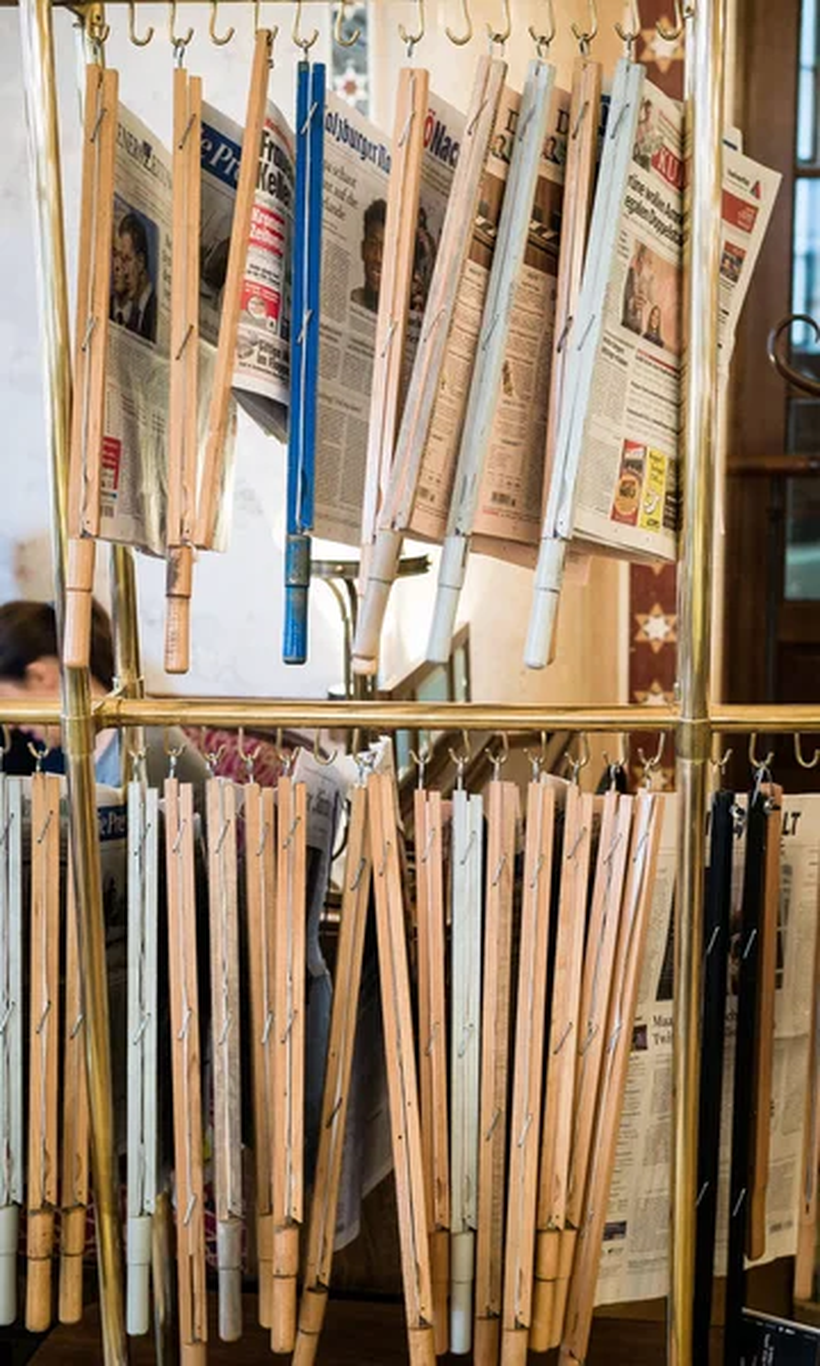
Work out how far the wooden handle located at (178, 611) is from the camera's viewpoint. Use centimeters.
Around 239.0 cm
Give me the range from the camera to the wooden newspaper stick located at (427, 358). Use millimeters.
Around 2319 mm
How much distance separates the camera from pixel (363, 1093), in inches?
Around 103.0 in
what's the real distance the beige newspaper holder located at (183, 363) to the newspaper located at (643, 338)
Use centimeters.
Around 47.9 cm
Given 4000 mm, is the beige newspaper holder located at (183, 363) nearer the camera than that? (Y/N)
Y
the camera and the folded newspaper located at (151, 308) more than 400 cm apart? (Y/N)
N
